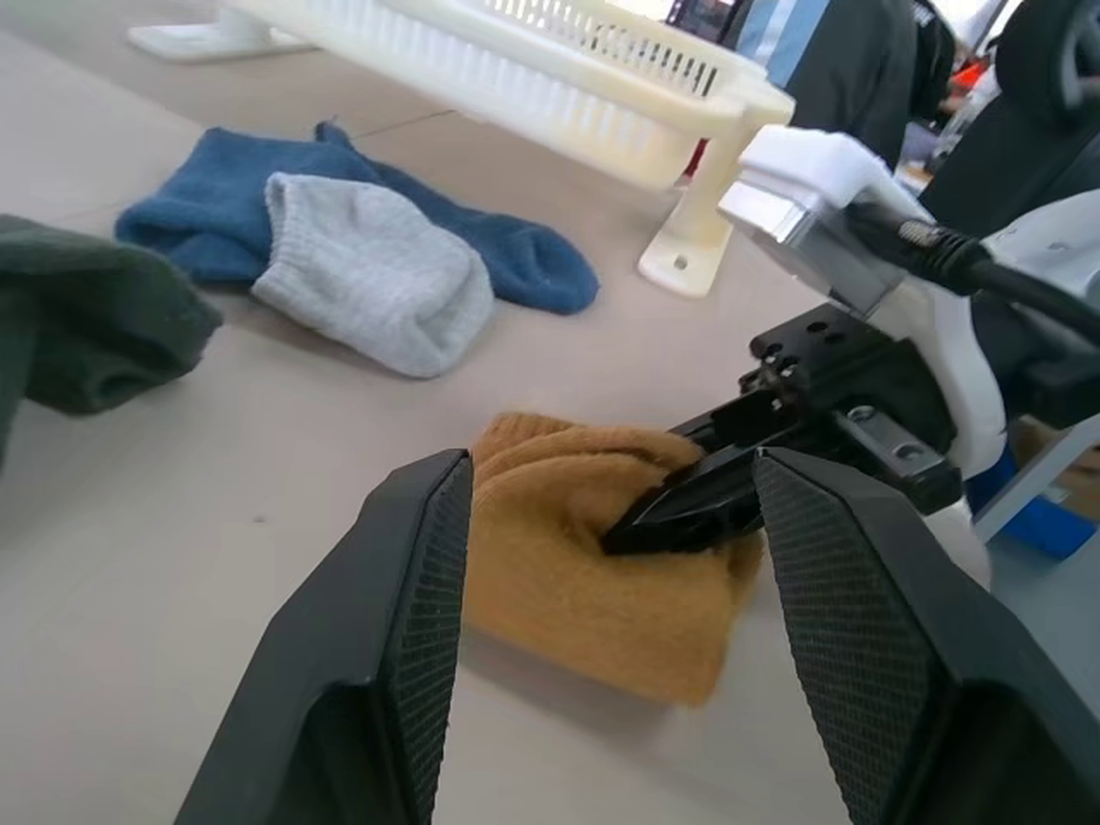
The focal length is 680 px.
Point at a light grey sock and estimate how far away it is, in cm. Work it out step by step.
Location: (365, 270)
Opposite edges: (270, 219), (484, 325)
Span in the image = sqrt((484 - 270)^2 + (325 - 219)^2) = 239 px
Physical span ≈ 9.4 cm
Distance = focal length * physical span / span in the image = 680 * 9.4 / 239 = 26.7 cm
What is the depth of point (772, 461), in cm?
10.2
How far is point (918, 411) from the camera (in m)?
0.180
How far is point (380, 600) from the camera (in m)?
0.065
